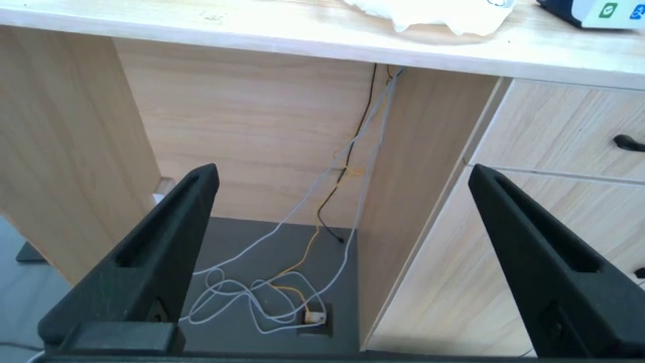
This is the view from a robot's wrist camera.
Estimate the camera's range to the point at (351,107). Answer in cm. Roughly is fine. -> 94 cm
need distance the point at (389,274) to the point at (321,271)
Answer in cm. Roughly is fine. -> 47 cm
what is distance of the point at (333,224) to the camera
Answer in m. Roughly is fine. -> 1.30 m
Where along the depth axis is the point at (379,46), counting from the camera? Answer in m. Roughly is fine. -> 0.34 m
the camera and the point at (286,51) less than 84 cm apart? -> yes
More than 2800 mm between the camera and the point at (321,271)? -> no
